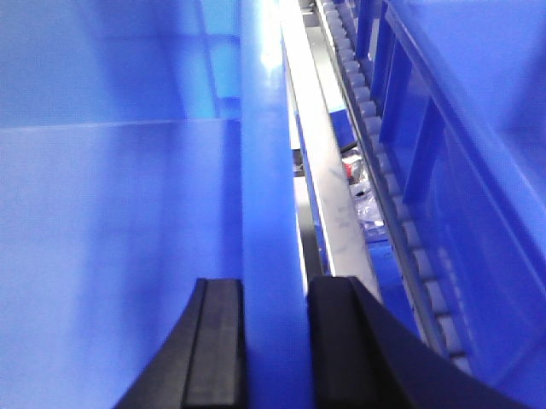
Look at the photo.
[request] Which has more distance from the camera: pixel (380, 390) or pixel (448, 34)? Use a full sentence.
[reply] Comparing how far pixel (448, 34) and pixel (380, 390) are from the camera, the farther is pixel (448, 34).
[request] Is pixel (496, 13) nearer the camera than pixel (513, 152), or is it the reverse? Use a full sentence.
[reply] In the comparison between pixel (496, 13) and pixel (513, 152), the closer to the camera is pixel (496, 13).
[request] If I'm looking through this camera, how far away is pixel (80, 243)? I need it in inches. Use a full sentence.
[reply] Measured from the camera, pixel (80, 243) is 11.2 in away.
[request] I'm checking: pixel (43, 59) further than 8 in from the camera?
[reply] yes
